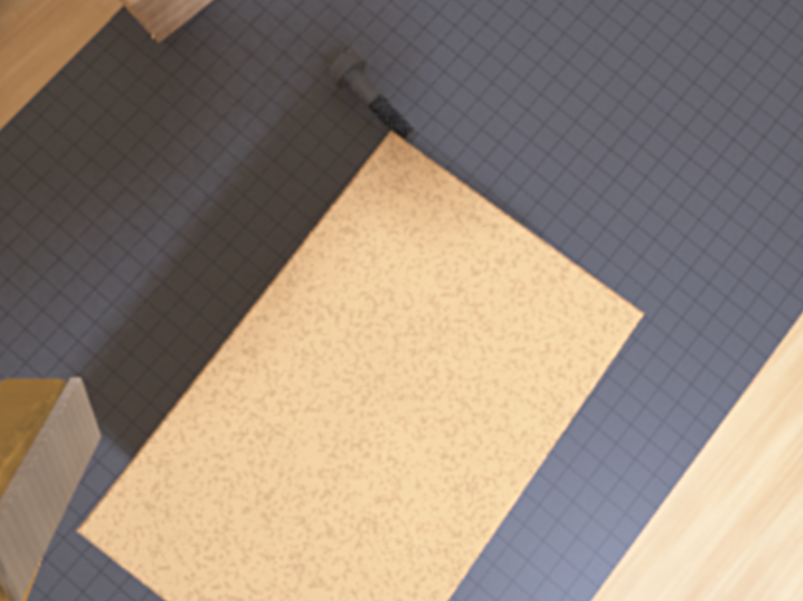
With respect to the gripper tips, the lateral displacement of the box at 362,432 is 1.5 inches left.
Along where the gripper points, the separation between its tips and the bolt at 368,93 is 9.3 inches.
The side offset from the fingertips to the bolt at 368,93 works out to 1.7 inches left.
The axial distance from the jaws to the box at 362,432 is 3.9 inches.
